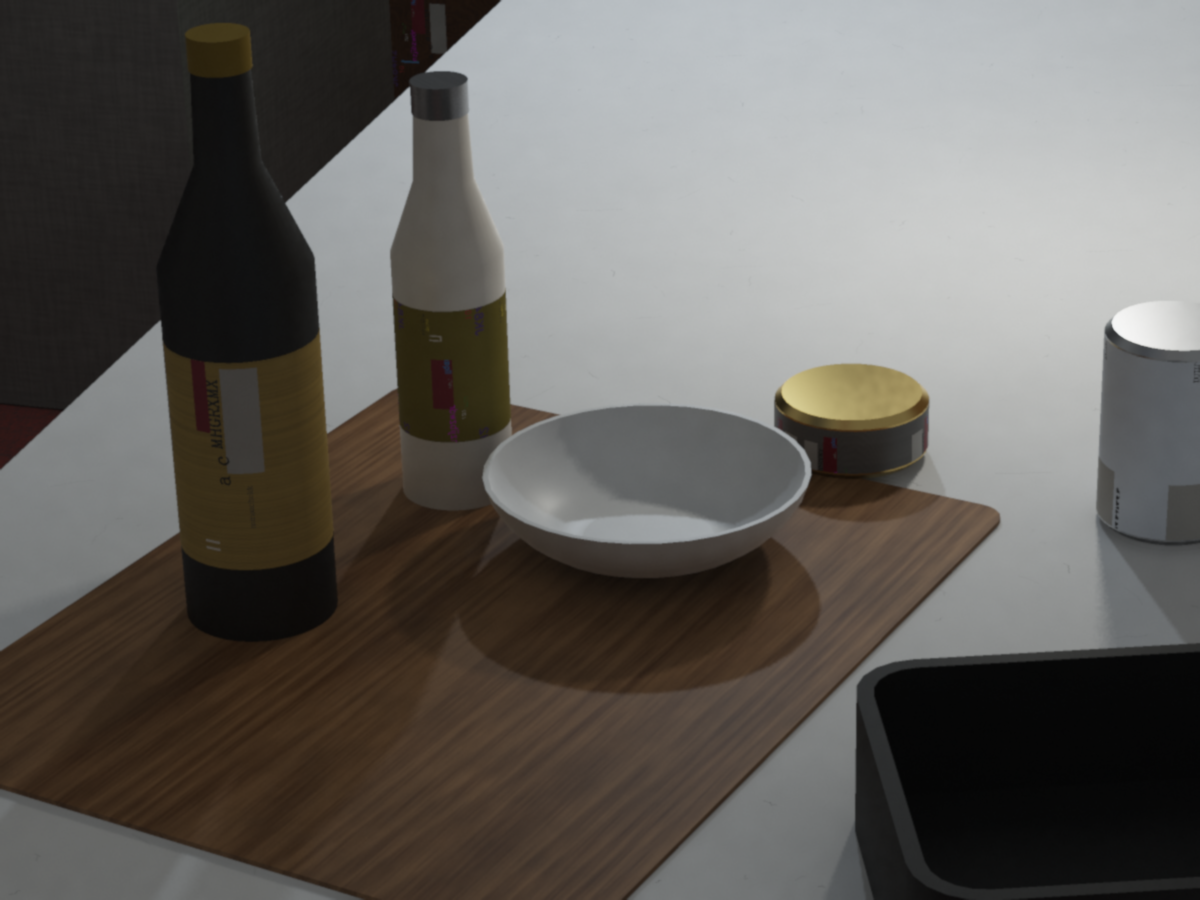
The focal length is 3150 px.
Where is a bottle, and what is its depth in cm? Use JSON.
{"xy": [448, 309], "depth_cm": 163.5}
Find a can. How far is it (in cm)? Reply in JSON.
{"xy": [855, 419], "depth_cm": 169.4}
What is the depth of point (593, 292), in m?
1.968
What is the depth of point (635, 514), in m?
1.665
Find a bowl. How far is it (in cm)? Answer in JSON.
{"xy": [647, 487], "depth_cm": 168.7}
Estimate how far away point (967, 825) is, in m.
1.384
